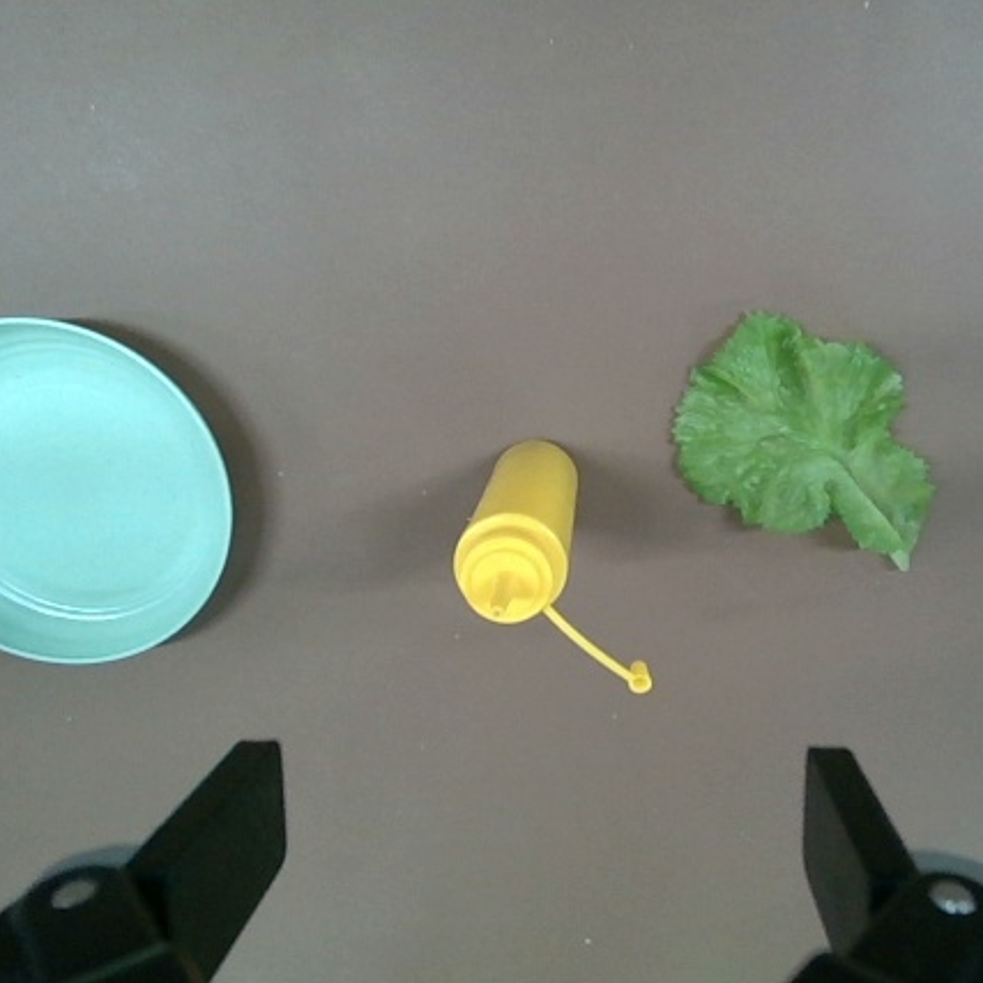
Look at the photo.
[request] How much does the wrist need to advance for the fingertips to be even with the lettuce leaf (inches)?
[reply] Looking down the gripper's axis, the fingertips are behind the lettuce leaf by 13.0 inches.
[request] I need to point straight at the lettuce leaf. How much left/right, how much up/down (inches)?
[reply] Lining the jaws up with the lettuce leaf requires a translation of 4.2 inches to the right and 1.2 inches up.
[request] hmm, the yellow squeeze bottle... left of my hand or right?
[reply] For alignment with the yellow squeeze bottle, the direction of travel is left.
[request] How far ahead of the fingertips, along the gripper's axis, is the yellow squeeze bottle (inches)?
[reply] Counting only the direction the gripper points, the yellow squeeze bottle is ahead of the jaw tips by 7.6 inches.
